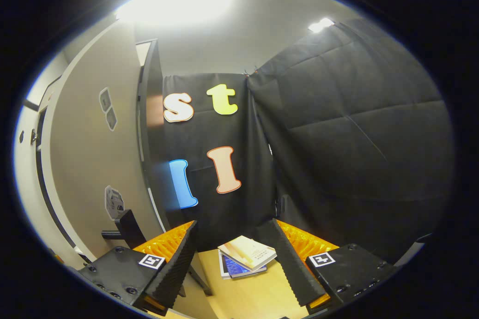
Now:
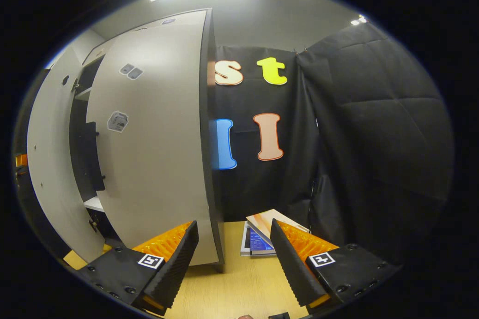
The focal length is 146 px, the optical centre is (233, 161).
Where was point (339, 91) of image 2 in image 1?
[289, 115]
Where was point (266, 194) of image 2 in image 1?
[231, 223]
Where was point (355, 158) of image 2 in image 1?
[311, 178]
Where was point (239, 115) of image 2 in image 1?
[193, 152]
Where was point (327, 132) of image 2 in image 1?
[281, 156]
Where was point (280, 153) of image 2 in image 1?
[237, 184]
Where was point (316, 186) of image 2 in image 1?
[279, 206]
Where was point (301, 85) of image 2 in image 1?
[252, 111]
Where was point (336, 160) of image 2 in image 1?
[294, 182]
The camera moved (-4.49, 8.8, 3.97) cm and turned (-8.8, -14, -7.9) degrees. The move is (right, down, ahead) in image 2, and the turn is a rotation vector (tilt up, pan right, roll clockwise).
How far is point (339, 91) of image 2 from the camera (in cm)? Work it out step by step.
Same point in image 1: (289, 115)
Lens distortion: too large to triangulate
Depth by eye ~ 50.8 cm
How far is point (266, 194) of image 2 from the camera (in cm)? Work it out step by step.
Same point in image 1: (231, 223)
Lens distortion: too large to triangulate
Depth by eye ~ 83.7 cm
